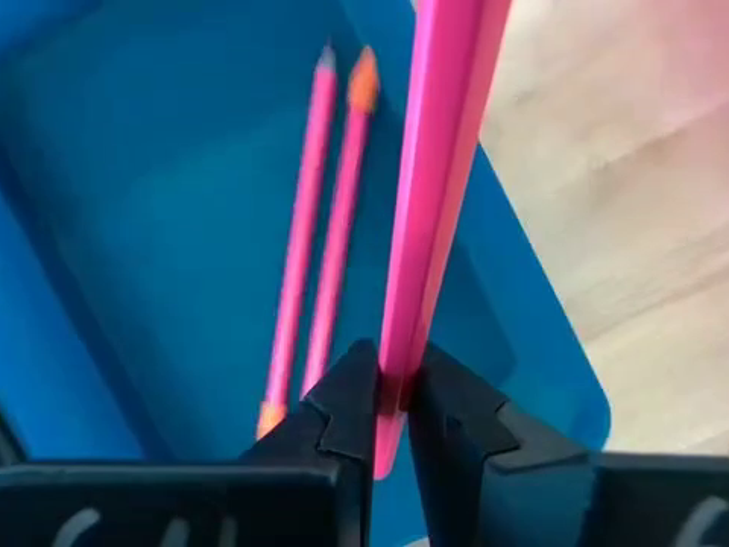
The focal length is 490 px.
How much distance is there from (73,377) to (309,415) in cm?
17.9

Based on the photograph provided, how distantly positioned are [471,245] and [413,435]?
142 mm

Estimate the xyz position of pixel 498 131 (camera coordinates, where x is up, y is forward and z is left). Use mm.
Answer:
(63, 221, -60)

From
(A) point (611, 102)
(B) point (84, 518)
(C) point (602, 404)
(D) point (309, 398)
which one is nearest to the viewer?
(B) point (84, 518)

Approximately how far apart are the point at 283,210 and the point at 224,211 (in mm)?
28

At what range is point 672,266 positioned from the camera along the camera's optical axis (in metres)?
0.223

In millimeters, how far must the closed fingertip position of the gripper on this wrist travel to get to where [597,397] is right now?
92

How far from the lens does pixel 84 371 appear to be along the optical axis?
0.692 ft

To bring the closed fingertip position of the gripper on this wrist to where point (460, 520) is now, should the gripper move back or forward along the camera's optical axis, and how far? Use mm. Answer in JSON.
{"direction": "back", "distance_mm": 43}

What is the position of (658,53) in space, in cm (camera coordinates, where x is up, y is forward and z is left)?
(9.5, 21.5, -12.7)

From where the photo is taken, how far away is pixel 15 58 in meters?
0.220

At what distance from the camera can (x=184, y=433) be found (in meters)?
0.235

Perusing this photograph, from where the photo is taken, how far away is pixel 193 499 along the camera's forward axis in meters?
0.035

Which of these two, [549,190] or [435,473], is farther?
[549,190]

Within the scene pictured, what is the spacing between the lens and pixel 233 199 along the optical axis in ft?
0.739

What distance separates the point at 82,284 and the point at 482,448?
0.741ft

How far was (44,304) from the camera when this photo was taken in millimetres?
208

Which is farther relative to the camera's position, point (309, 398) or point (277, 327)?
point (277, 327)

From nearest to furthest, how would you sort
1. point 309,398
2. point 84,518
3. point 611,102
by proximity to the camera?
point 84,518 < point 309,398 < point 611,102

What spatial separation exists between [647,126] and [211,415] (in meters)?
0.239

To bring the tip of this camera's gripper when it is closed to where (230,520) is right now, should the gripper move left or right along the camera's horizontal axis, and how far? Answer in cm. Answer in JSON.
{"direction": "left", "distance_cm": 1.7}

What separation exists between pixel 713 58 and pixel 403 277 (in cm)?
22.4

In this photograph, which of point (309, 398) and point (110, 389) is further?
point (110, 389)

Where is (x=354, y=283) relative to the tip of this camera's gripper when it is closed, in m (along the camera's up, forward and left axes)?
(0.016, 0.117, 0.012)

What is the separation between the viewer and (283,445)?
6.1cm

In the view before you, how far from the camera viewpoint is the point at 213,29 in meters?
0.218

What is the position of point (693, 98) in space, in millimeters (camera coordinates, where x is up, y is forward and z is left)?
(76, 217, -143)
